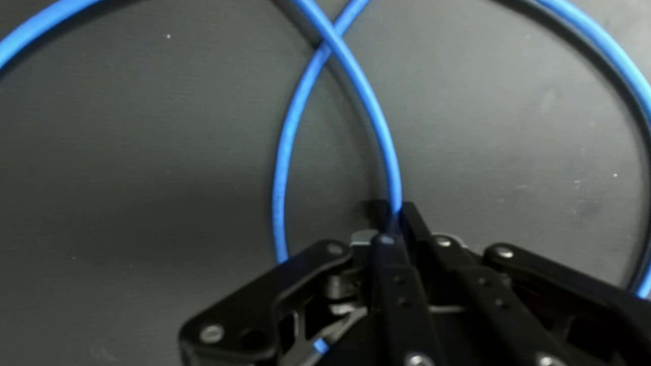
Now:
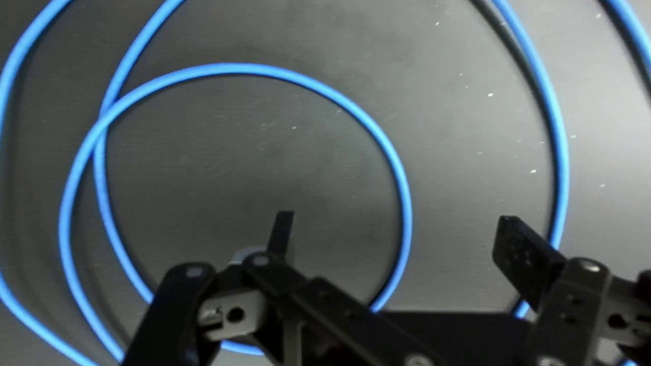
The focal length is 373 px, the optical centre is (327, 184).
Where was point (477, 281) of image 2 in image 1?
out of view
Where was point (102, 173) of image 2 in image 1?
hidden
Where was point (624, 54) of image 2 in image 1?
out of view
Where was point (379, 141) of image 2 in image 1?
out of view
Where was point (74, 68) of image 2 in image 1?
[334, 180]
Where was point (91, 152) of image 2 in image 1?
hidden
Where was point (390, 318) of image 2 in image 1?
on the gripper
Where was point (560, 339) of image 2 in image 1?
on the gripper
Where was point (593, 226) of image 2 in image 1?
out of view
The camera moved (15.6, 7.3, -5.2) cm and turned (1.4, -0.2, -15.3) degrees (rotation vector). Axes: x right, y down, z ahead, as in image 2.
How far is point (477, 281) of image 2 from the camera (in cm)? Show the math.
In image 1: out of view, so can't triangulate
Depth ≈ 25.4 cm
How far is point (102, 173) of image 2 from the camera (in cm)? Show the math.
In image 1: hidden, so can't triangulate
Depth ≈ 23.7 cm
